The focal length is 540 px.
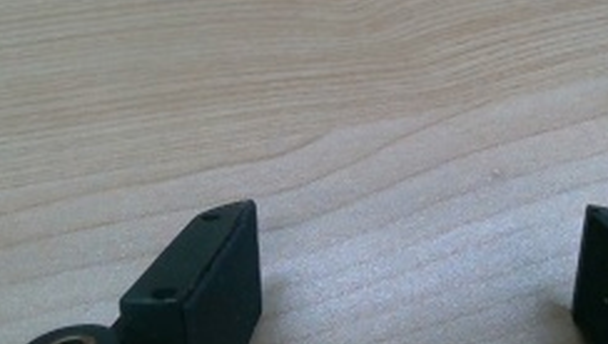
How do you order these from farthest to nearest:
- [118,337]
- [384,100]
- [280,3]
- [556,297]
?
[280,3] > [384,100] > [556,297] > [118,337]

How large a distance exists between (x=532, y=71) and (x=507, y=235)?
1.96 inches

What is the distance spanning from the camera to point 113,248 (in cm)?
12.1

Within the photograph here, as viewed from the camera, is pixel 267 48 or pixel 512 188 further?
pixel 267 48

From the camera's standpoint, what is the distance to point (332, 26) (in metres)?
0.15

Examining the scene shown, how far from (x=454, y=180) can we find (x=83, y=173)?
0.282 feet

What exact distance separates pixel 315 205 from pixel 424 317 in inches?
1.37

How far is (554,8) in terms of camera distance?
0.15 m

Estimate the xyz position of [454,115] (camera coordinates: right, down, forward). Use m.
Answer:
(0.038, -0.014, 0.132)

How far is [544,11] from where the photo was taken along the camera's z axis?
0.15m

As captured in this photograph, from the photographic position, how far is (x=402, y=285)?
0.359 ft

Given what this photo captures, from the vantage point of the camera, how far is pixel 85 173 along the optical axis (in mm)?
132

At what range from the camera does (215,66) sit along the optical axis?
0.483ft

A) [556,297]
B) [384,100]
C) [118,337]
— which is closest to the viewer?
[118,337]

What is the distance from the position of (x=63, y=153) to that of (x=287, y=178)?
54 millimetres

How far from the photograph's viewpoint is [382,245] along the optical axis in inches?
4.52

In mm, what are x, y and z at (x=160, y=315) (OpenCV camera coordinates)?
(-17, 18, 67)

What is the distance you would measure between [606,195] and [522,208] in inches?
0.80

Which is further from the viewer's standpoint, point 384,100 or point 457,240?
point 384,100

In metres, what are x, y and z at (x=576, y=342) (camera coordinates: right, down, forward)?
(0.054, 0.034, 0.099)

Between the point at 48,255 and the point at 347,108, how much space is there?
7.5 cm

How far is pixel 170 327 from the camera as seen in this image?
0.07 meters

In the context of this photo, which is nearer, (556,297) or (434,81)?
(556,297)
